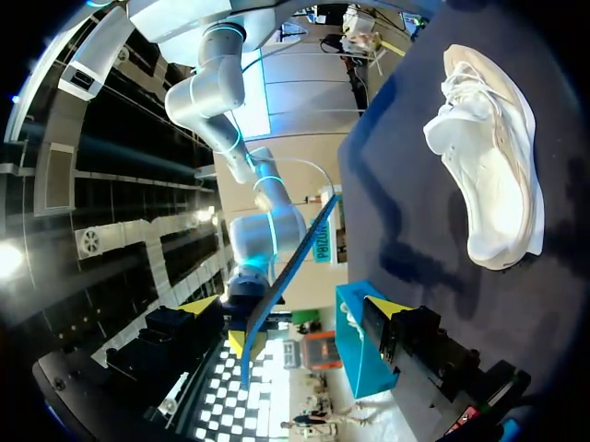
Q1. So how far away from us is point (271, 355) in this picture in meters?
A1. It's 5.69 m away.

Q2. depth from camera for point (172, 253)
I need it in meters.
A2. Estimated at 5.01 m.

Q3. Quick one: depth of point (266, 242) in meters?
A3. Depth: 0.43 m.

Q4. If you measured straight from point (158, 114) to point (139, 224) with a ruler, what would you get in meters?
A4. 3.33 m or so.

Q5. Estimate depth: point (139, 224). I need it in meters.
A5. It's about 3.82 m away.

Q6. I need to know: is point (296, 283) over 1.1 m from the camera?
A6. yep

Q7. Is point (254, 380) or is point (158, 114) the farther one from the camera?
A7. Point (254, 380), it's more distant.

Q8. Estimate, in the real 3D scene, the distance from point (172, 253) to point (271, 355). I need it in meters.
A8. It comes to 4.73 m.

